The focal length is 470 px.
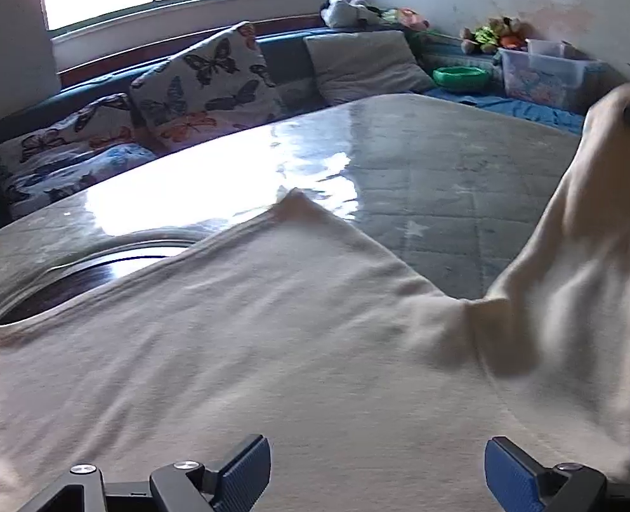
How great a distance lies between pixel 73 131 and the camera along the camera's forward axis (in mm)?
1673

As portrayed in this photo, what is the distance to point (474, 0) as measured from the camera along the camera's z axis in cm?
226.0

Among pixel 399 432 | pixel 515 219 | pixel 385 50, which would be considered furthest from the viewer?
pixel 385 50

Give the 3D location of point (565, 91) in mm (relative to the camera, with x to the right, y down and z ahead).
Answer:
(1057, -766, 1774)

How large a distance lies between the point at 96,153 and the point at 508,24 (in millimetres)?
2007

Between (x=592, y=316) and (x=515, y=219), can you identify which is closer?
(x=592, y=316)

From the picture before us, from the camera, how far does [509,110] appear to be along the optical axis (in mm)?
1823

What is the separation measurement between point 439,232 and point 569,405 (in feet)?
0.588

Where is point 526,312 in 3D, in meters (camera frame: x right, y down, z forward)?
(0.111, 0.028, 0.229)

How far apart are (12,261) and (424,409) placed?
0.429 meters

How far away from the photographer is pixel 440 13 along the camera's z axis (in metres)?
2.497

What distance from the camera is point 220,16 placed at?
258.1 centimetres

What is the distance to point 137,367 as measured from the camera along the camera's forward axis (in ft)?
0.816

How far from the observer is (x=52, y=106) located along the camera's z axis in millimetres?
1691

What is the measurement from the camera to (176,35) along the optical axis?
2476mm

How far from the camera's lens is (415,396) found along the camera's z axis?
20.0 cm

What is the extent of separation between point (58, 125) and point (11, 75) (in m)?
0.405

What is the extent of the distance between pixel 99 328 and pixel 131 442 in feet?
0.360

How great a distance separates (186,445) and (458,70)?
7.767 feet

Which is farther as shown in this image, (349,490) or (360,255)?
(360,255)

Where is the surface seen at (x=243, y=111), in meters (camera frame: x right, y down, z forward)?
(-0.319, -0.632, 1.984)

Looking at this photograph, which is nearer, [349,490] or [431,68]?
[349,490]

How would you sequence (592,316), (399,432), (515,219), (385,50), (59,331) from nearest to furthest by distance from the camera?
1. (399,432)
2. (592,316)
3. (59,331)
4. (515,219)
5. (385,50)
